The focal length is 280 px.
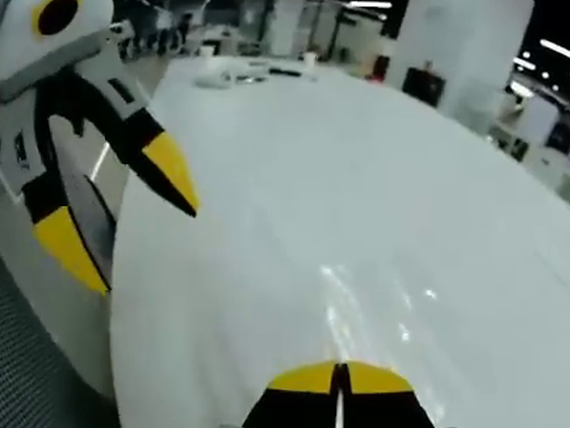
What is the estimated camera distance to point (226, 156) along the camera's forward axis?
37.9 centimetres

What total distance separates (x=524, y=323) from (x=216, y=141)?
1.586 ft

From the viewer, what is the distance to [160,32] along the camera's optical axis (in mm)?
3489

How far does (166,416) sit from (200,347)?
0.061 m

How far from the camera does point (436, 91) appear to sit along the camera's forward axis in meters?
1.842

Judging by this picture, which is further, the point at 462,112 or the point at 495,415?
the point at 462,112

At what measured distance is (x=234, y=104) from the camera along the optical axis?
0.546 m

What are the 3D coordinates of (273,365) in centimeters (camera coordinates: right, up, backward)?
(-1.2, -10.6, -17.6)

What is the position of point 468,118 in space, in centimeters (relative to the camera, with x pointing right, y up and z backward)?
(150.1, 83.3, -186.7)

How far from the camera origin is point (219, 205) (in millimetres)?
299

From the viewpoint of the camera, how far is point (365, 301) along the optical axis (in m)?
0.225

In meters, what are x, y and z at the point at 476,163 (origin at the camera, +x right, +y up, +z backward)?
(0.423, 0.120, -0.510)

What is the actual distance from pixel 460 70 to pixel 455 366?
7.450 feet

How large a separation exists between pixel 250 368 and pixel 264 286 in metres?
0.073

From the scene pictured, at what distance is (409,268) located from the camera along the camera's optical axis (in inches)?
10.18

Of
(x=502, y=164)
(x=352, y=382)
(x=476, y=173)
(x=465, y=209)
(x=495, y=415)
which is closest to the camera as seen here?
(x=352, y=382)

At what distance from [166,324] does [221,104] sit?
0.471m

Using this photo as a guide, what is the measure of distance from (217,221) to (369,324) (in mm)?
177

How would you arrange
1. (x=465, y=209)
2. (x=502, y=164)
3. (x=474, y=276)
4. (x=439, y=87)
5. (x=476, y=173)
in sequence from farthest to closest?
1. (x=439, y=87)
2. (x=502, y=164)
3. (x=476, y=173)
4. (x=465, y=209)
5. (x=474, y=276)

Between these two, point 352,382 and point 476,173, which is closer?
point 352,382

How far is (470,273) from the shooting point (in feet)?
0.847

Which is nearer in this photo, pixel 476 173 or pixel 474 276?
pixel 474 276

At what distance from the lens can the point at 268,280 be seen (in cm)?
23.3
